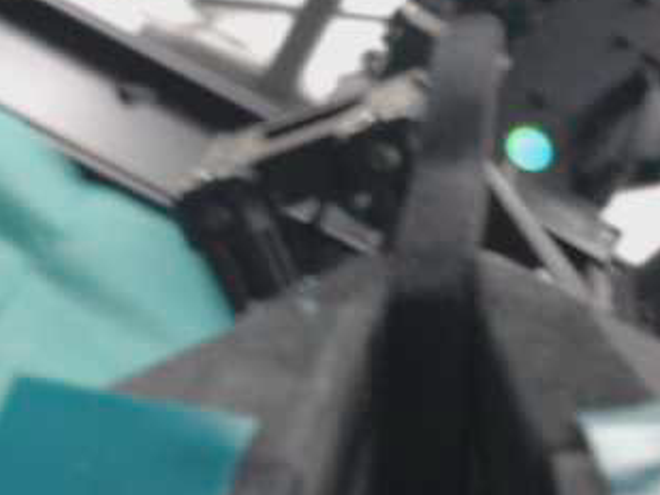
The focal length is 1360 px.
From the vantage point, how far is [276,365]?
0.344ft

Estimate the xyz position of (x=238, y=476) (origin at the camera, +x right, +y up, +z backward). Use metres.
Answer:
(-0.005, -0.014, -0.083)

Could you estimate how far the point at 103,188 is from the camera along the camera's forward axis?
2.365ft

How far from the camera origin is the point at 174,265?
27.24 inches

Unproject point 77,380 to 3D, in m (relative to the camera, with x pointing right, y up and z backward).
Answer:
(-0.107, -0.056, -0.598)

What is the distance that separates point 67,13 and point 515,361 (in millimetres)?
792

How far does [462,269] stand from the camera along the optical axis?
0.470 ft

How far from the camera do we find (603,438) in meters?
0.085

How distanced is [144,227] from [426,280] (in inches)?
22.55

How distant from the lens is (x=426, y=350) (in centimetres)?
14.3

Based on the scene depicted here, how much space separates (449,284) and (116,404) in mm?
59

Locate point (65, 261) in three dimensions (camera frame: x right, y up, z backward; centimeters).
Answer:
(-12.4, -0.6, -65.7)

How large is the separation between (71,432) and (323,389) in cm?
2.2

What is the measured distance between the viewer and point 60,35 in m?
0.867

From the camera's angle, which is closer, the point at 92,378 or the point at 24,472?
the point at 24,472

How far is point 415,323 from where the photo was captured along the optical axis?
14.3 cm

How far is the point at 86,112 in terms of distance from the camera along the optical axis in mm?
804

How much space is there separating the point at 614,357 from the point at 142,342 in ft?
1.775
